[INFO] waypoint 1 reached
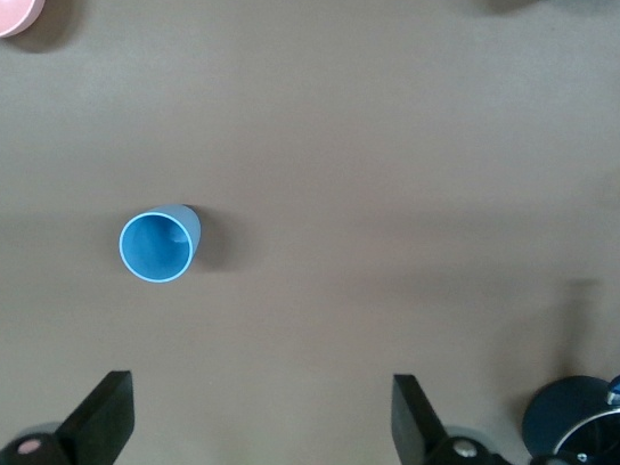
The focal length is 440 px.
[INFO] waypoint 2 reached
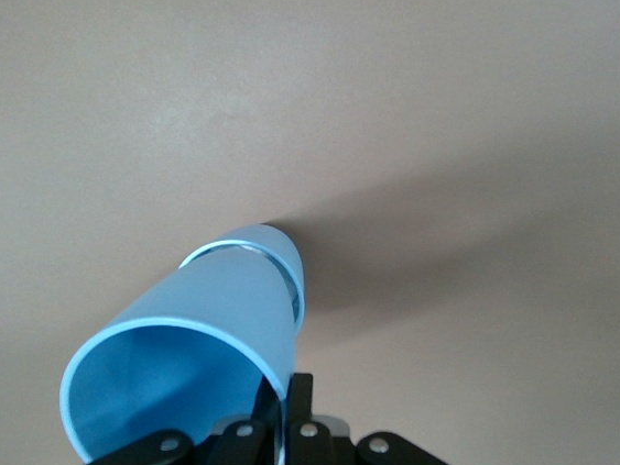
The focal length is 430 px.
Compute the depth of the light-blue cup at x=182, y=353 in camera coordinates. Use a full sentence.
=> From where the picture was taken, the light-blue cup at x=182, y=353 is about 8.0 inches away.
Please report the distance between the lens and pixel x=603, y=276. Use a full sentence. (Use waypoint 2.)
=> The estimated depth of pixel x=603, y=276 from the camera is 13.4 inches.
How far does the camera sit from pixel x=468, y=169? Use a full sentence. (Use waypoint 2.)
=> The range from the camera to pixel x=468, y=169 is 12.9 inches.
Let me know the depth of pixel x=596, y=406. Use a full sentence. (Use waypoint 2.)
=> The z-distance from the camera to pixel x=596, y=406 is 14.3 inches.
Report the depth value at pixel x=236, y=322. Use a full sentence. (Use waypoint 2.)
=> From the lens, pixel x=236, y=322 is about 5.4 inches away.
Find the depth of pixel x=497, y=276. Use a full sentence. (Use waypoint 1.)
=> Looking through the camera, pixel x=497, y=276 is about 23.8 inches away.
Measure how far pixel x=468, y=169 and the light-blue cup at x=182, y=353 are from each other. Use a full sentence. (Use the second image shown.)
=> The distance from pixel x=468, y=169 to the light-blue cup at x=182, y=353 is 9.7 inches.
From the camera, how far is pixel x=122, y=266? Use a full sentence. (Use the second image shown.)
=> The z-distance from the camera to pixel x=122, y=266 is 14.1 inches.
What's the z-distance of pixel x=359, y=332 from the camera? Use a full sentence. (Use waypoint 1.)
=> The camera sees pixel x=359, y=332 at a depth of 24.4 inches.
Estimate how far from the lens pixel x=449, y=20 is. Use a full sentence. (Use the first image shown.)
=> The z-distance from the camera to pixel x=449, y=20 is 20.5 inches.
